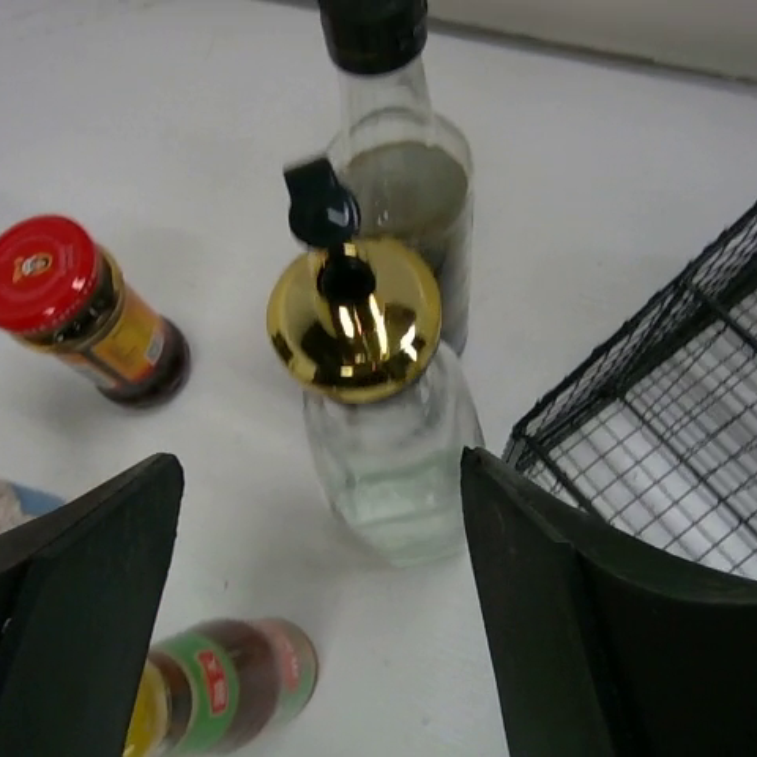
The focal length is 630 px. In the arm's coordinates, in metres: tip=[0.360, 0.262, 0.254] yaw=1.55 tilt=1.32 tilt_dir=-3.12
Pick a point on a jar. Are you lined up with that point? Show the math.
Jar: pixel (49, 287)
Where the gripper would land if lowered straight down: (400, 585)
Offset right in the picture ≈ -0.150 m
Offset up in the picture ≈ 0.123 m
Picture right, in the arm's axes = (cos(yaw), sin(yaw)) = (cos(1.55), sin(1.55)) = (0.021, 1.000)
Picture up, in the arm's axes = (-sin(yaw), cos(yaw)) = (-1.000, 0.021)
Move = offset right * picture right + offset up * picture up = -0.150 * (0.021, 1.000) + 0.123 * (-1.000, 0.021) = (-0.126, -0.147) m
Target = tip + move = (0.360, 0.262) + (-0.126, -0.147) = (0.234, 0.115) m
Length of the move = sqrt((-0.126)^2 + (-0.147)^2) = 0.194 m
Lined up (within 0.02 m)? 0.194 >= 0.02, so no
